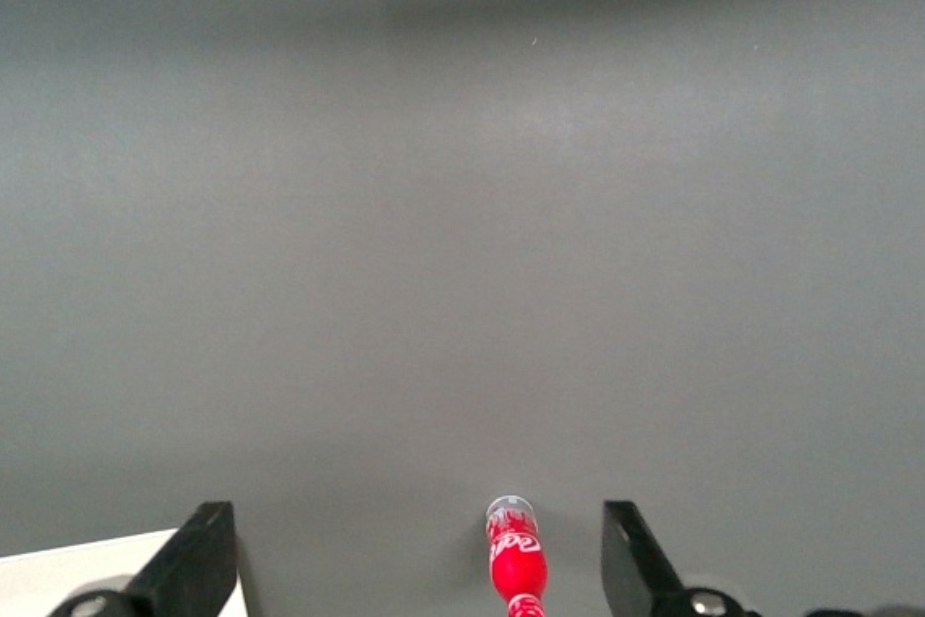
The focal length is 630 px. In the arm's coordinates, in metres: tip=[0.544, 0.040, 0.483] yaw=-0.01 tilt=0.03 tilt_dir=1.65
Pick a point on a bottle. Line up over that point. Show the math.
Bottle: at (517, 565)
Going straight down, the gripper lands at: (445, 300)
Error right in the image ≈ 0.062 m
Error up in the image ≈ -0.225 m
Image right, in the arm's axes = (cos(yaw), sin(yaw)) = (cos(-0.01), sin(-0.01)) = (1.000, -0.010)
Image up, in the arm's axes = (-sin(yaw), cos(yaw)) = (0.010, 1.000)
Move = error right × image right + error up × image up = 0.062 × (1.000, -0.010) + (-0.225) × (0.010, 1.000) = (0.060, -0.226) m
Goal = tip + move = (0.544, 0.040) + (0.060, -0.226) = (0.604, -0.186) m
Distance to move = √(0.060² + (-0.226)²) = 0.234 m
Lined up before moving (within 0.02 m)? 0.234 ≥ 0.02, so no
